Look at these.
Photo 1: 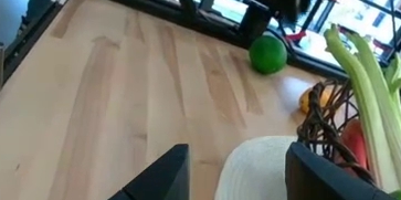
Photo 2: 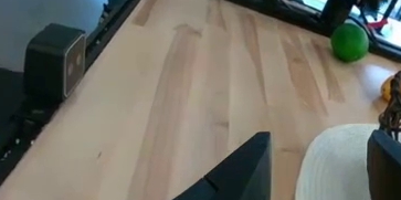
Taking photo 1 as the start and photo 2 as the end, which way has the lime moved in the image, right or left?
right
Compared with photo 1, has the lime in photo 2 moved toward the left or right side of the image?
right
